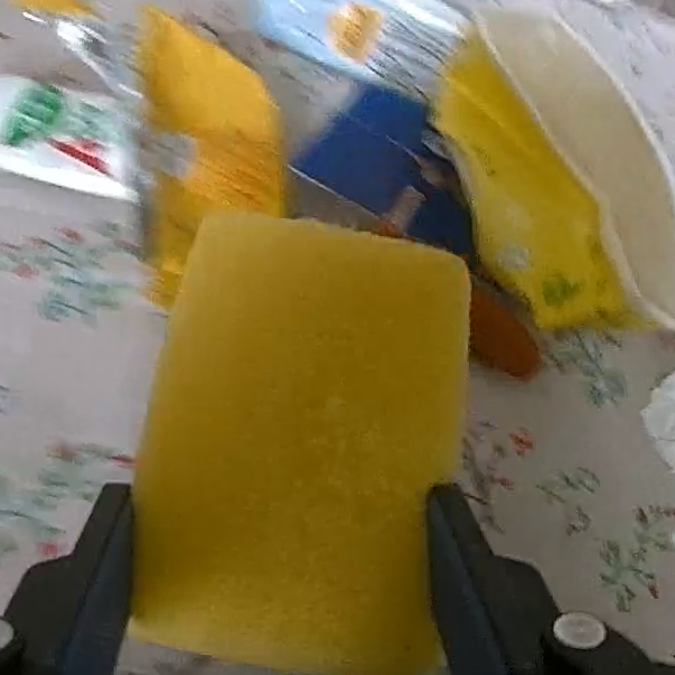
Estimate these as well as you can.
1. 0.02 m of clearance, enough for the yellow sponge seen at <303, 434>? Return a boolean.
False
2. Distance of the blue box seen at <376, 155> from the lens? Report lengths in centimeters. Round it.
Close to 26 cm.
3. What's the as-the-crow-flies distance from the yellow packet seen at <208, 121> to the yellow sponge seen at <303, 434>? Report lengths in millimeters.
Straight line: 148 mm.
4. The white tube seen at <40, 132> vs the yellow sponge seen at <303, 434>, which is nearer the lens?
That would be the yellow sponge.
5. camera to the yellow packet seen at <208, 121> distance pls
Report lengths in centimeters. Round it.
23 cm, roughly.
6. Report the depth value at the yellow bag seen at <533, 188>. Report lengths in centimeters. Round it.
Around 23 cm.
